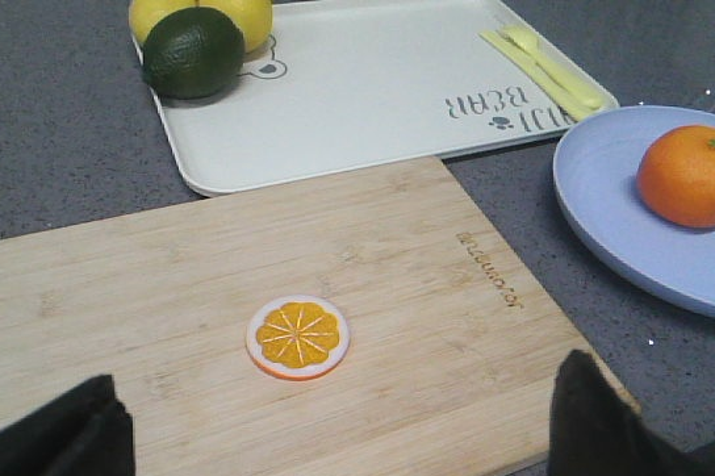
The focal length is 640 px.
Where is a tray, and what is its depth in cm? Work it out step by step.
Position in the image: (359, 84)
Edge pixels: (159, 114), (503, 57)
Size in the image = sqrt((503 - 159)**2 + (114 - 57)**2) = 349 px
Real size ~ 32.2 cm
Distance = focal length * real size / size in the image = 640 * 32.2 / 349 = 59.0 cm
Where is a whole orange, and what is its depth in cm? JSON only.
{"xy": [694, 178], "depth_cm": 43.0}
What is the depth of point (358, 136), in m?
0.514
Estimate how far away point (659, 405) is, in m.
0.364
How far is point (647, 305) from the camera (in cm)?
41.8
